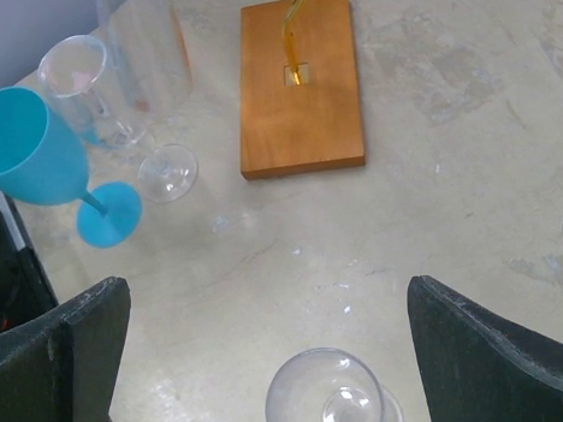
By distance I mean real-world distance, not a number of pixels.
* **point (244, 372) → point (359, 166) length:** 220 mm
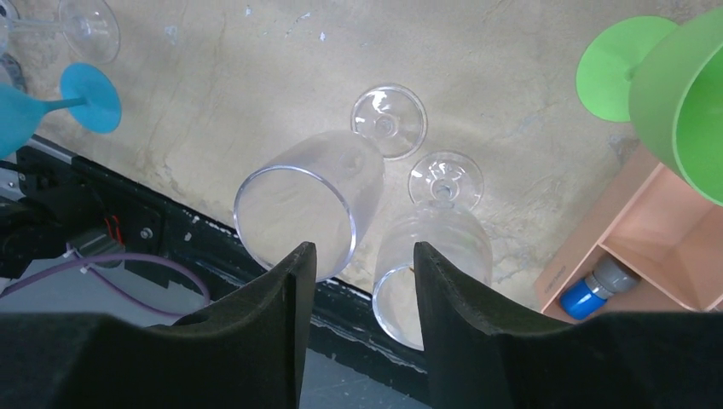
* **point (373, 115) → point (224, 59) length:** 151 mm
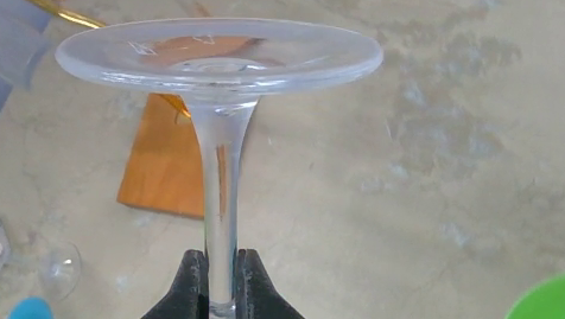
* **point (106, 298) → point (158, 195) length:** 125 mm
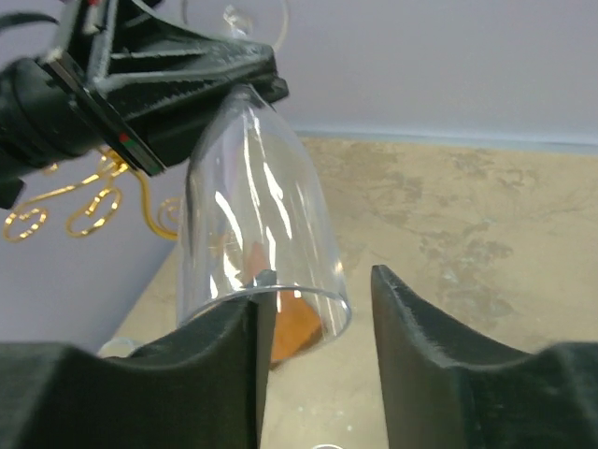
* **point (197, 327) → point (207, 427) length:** 28 mm
